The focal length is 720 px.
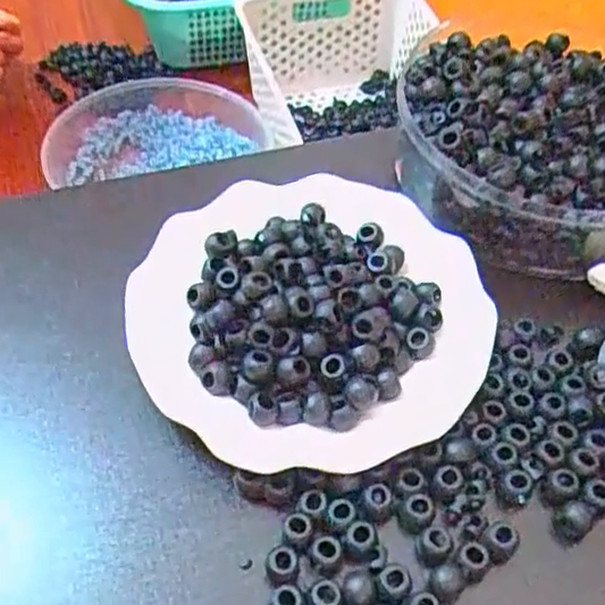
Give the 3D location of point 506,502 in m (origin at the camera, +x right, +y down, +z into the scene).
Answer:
(0.095, 0.093, 0.328)

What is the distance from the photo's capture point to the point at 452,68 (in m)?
0.431

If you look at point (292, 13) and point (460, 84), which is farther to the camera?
point (292, 13)

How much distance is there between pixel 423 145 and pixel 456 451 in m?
0.180

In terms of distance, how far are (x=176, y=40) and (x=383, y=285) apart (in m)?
0.637

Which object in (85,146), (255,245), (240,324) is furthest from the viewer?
(85,146)

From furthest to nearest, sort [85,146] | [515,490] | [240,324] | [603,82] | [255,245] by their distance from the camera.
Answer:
[85,146]
[603,82]
[255,245]
[240,324]
[515,490]

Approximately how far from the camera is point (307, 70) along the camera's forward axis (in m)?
0.880

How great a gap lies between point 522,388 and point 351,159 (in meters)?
0.205

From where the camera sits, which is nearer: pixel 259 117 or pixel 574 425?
pixel 574 425

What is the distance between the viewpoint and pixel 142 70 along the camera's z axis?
89.4 centimetres

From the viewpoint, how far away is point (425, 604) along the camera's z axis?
28.9 centimetres

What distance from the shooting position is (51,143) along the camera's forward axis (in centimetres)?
79.5

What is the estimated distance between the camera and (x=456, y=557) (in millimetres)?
303

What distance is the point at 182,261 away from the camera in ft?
1.276

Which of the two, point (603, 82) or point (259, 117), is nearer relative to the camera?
point (603, 82)

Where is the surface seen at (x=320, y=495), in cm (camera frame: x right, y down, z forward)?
(0.8, 8.6, 31.7)

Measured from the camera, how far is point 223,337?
35.7cm

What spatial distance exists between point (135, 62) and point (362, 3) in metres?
0.298

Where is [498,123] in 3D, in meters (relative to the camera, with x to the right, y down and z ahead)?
(0.110, -0.100, 0.405)

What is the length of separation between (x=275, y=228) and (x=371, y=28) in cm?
51.8

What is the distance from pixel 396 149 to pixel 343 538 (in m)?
0.272

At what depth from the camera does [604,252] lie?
397 millimetres
